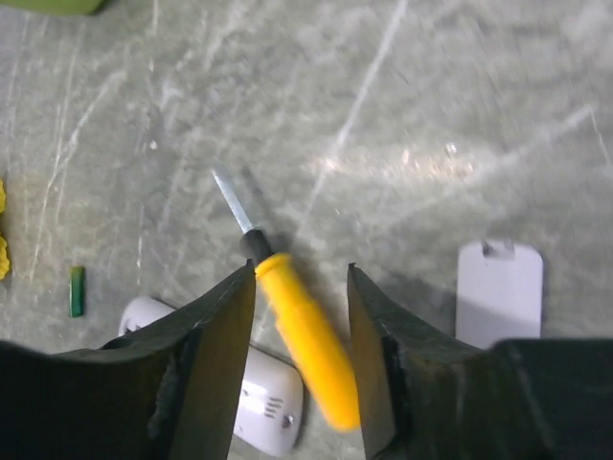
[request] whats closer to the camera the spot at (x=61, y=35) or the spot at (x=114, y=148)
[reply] spot at (x=114, y=148)
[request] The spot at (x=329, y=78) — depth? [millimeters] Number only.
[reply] 179
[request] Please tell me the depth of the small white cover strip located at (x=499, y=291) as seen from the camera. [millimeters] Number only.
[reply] 131
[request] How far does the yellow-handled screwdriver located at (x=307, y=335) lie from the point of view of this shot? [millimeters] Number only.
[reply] 169
